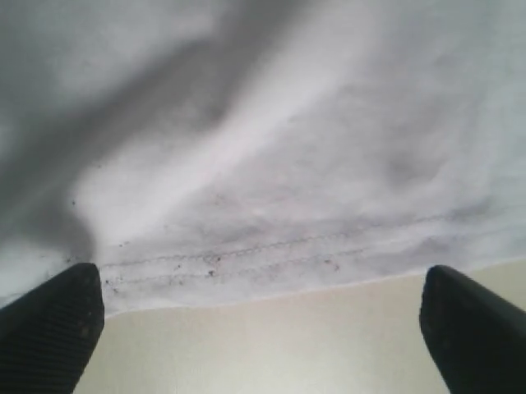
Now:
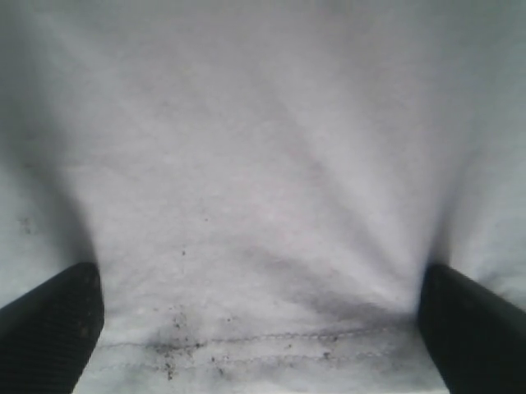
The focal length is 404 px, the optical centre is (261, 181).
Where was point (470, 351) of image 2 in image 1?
on the gripper
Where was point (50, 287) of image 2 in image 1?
on the gripper
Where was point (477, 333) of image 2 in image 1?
on the gripper
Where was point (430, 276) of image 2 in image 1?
on the gripper
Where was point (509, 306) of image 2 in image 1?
on the gripper
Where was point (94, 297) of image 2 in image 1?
on the gripper
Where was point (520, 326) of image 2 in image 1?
on the gripper
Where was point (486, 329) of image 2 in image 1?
on the gripper
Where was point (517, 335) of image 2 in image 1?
on the gripper
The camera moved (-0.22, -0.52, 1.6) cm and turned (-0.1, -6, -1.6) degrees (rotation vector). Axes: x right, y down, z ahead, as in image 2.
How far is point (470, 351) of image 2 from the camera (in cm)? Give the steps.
In image 1: it moves with the camera, so can't triangulate
Depth ~ 9.6 cm
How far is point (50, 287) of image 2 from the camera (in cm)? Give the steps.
In image 1: it moves with the camera, so can't triangulate
Depth ~ 9.8 cm
